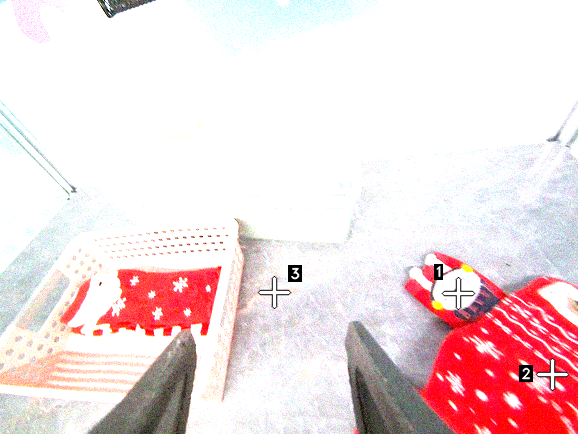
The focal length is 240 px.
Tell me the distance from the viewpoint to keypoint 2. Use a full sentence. The range from the camera to keypoint 2 is 248 millimetres.
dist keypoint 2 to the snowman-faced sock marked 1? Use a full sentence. Keypoint 2 and the snowman-faced sock marked 1 sit about 91 millimetres from each other.
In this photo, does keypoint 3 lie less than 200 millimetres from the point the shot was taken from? No
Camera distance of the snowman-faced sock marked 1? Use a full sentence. From where the picture was taken, the snowman-faced sock marked 1 is about 319 millimetres away.
